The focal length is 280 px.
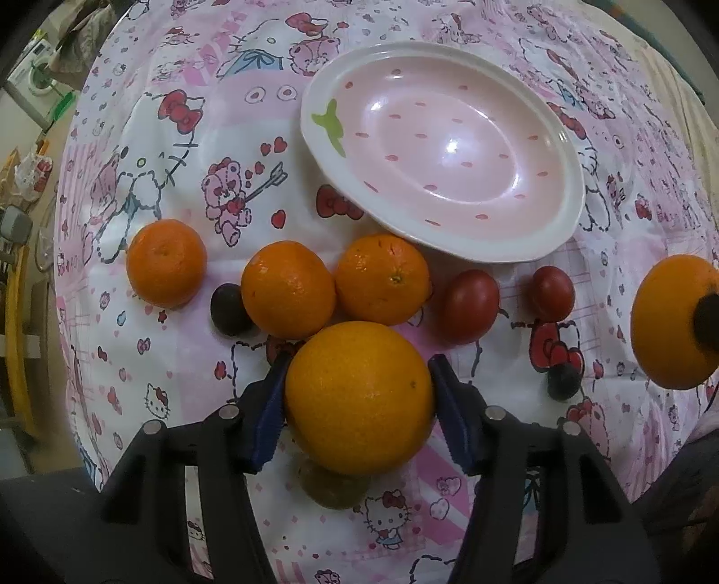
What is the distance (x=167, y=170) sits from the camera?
0.130 metres

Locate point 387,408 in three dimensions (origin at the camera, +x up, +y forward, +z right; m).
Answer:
(-0.039, 0.084, 0.008)

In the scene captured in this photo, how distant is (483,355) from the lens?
5.42 inches

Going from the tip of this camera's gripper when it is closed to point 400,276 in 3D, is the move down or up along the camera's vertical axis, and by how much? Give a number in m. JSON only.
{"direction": "up", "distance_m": 0.040}

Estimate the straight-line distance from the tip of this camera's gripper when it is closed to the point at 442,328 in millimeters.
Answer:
43

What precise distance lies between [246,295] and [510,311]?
0.455ft

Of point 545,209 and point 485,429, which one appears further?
point 545,209

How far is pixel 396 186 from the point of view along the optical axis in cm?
15.3

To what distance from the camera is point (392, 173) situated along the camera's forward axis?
0.157 metres

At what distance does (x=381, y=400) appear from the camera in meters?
0.084

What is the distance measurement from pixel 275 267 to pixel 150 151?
13.6 cm

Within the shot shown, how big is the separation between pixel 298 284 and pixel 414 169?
108 millimetres

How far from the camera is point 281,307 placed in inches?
4.18

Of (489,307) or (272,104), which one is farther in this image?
(272,104)

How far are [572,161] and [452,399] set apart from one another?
195 mm

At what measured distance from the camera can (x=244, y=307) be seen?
0.121m

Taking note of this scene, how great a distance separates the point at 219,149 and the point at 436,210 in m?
0.135

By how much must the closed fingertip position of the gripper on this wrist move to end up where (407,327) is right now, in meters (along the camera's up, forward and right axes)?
(0.015, 0.009, 0.024)

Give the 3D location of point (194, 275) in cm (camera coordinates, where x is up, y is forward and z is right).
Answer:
(0.6, 11.7, -8.1)

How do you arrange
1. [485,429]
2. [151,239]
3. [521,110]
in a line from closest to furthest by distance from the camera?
[485,429] < [151,239] < [521,110]

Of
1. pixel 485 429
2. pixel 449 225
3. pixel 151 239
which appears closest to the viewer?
pixel 485 429

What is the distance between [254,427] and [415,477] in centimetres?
9.3

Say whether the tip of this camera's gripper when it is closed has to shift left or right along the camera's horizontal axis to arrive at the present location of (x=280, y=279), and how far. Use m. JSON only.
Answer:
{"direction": "left", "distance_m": 0.031}

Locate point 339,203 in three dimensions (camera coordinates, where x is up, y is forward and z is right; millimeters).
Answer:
(46, 145, -12)

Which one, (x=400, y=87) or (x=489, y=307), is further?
(x=400, y=87)

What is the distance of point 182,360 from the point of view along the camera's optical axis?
0.378 ft

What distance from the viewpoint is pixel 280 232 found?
14.0 cm
